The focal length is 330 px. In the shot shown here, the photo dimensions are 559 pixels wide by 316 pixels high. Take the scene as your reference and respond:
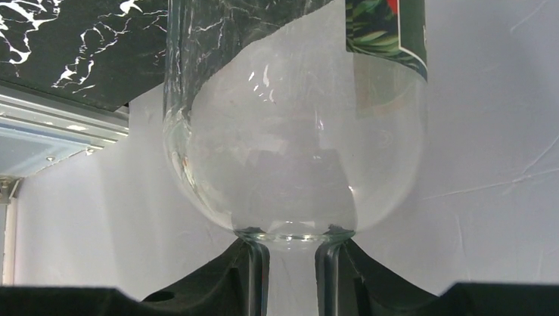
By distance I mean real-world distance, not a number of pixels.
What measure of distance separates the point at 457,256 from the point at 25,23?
0.345m

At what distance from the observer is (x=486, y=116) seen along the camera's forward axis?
0.673 feet

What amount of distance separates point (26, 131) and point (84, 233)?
0.464 ft

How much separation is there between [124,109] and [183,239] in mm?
182

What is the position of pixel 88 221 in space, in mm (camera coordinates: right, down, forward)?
(-241, 81, 420)

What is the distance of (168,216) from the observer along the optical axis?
1.138ft

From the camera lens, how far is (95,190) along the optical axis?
0.418 meters

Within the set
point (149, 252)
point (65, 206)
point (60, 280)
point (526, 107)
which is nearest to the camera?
point (60, 280)

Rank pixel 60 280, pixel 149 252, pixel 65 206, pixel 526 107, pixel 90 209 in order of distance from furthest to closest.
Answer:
1. pixel 65 206
2. pixel 90 209
3. pixel 149 252
4. pixel 526 107
5. pixel 60 280

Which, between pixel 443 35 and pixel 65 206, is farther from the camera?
pixel 65 206

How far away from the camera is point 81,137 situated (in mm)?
419

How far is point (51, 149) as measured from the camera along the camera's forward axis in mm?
451

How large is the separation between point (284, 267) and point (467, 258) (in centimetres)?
13.7

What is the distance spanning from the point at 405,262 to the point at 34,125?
0.423 metres

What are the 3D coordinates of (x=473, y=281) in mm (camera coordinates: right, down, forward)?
(20, 12, 32)

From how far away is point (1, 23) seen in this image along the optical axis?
243 millimetres

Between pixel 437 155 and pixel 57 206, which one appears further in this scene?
pixel 57 206

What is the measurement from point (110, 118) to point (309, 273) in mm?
307

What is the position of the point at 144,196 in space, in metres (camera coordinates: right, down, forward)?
(-0.150, 0.043, 0.369)

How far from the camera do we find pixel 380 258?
0.078m

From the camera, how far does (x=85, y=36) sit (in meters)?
0.271

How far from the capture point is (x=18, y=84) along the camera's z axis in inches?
12.77

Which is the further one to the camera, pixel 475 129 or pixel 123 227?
pixel 123 227
